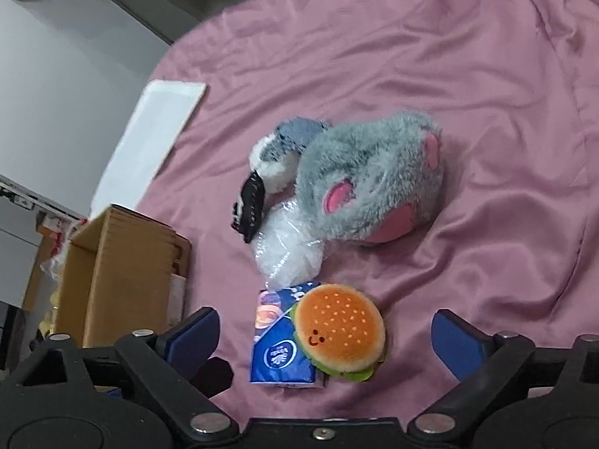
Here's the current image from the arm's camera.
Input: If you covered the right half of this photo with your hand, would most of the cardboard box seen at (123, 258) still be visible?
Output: Yes.
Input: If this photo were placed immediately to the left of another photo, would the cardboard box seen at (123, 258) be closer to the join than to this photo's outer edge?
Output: No.
